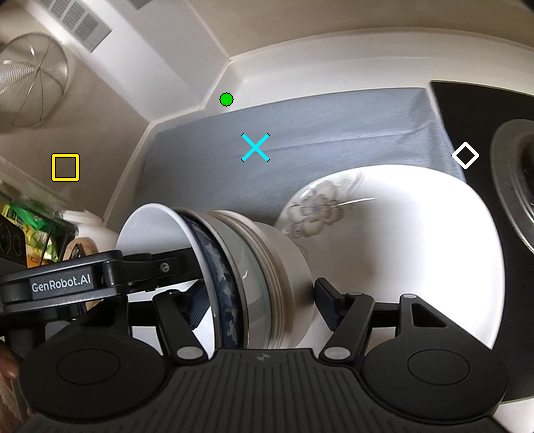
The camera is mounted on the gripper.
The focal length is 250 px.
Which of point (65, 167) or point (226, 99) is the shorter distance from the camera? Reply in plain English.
Point (65, 167) is nearer.
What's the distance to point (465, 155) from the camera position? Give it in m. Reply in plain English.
0.20m or so.
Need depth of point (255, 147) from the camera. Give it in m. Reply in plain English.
0.33m.
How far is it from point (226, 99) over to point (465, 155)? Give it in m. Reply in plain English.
Around 0.40m, point to point.
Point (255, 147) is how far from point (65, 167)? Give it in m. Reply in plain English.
Roughly 0.32m.
